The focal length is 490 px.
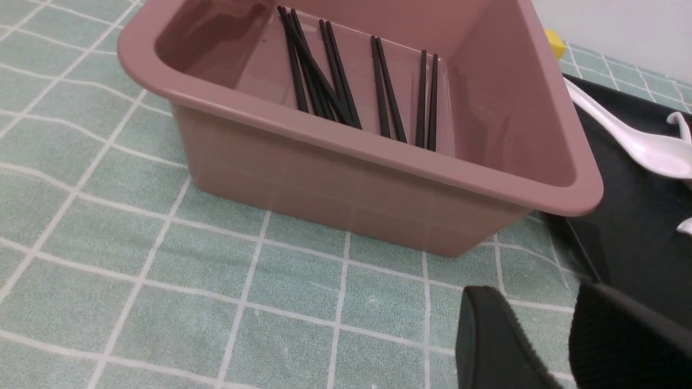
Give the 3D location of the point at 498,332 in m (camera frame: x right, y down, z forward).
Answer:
(0.028, 0.024, 0.090)

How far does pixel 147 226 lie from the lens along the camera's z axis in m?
0.25

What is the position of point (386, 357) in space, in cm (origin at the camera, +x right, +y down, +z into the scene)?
(1.9, 7.6, 23.7)

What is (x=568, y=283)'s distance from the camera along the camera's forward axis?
308mm

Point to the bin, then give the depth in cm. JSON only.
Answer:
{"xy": [346, 145], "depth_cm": 20.0}

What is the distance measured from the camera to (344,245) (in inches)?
10.97

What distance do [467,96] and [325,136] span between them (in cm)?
23.2

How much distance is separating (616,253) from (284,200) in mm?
237

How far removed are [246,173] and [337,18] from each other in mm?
258

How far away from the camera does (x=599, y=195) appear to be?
0.751ft

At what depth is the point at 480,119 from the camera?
36.0 cm

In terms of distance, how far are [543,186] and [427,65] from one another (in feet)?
0.86

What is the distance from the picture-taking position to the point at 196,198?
273 mm

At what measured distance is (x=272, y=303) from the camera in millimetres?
240

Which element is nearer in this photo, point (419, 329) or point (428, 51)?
point (419, 329)

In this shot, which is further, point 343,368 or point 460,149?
point 460,149

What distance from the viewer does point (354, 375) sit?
0.743 ft

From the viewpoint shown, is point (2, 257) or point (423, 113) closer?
point (2, 257)
